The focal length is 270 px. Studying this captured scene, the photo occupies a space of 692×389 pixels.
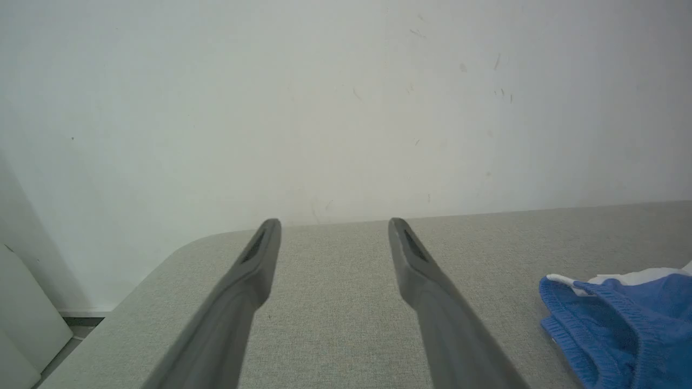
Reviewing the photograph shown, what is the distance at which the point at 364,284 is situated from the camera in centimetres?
31.6

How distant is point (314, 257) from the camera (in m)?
0.387

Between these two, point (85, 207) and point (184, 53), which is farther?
point (85, 207)

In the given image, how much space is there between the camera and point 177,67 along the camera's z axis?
1.664 feet

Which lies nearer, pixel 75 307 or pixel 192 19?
pixel 192 19

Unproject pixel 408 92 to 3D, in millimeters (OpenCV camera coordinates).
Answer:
(125, -183, 516)

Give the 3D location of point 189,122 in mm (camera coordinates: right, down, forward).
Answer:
(-323, -135, 551)

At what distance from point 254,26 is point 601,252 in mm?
618

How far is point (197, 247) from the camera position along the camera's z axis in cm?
49.6

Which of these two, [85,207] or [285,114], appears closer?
[285,114]

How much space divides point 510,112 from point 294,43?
0.438 metres

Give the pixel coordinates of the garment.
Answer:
(621, 324)

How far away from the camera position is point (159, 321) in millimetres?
319

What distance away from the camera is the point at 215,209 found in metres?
0.636

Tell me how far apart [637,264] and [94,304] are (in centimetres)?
123.5

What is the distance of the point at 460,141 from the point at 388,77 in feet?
0.655

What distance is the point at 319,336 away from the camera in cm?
25.7

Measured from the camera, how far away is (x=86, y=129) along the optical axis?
1.838ft
